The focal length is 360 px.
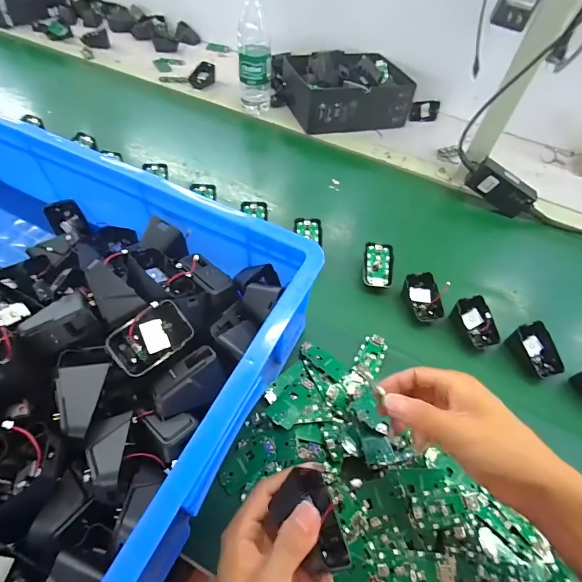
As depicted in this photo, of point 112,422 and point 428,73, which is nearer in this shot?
point 112,422

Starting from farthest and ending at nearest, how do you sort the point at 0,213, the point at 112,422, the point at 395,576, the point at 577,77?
the point at 577,77
the point at 0,213
the point at 395,576
the point at 112,422

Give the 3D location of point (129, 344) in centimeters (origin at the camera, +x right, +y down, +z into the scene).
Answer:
(-14.4, 4.8, 32.1)

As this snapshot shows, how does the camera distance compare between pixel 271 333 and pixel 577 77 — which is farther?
pixel 577 77

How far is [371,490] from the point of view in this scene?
1.175 feet

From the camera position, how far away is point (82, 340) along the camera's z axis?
1.148 feet

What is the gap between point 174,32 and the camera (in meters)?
1.032

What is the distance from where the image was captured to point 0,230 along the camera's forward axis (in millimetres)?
540

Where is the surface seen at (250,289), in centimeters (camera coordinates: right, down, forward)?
(-4.3, -0.1, 38.0)

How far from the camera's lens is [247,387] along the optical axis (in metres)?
0.286

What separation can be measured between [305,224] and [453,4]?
0.595 metres

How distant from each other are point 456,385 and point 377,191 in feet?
1.877

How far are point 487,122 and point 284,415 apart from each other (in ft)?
1.857

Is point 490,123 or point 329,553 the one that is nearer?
point 329,553

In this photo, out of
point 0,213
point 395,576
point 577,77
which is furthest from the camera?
point 577,77

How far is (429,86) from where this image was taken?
2.825ft

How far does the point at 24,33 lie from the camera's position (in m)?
0.986

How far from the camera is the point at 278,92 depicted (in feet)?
2.735

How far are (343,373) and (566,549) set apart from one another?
24.4 centimetres

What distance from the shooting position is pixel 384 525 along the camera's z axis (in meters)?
0.348

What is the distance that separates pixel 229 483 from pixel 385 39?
0.975 metres

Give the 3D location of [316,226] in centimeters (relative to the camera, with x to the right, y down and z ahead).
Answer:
(4.0, -10.0, 55.5)

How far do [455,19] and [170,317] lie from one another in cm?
84.2
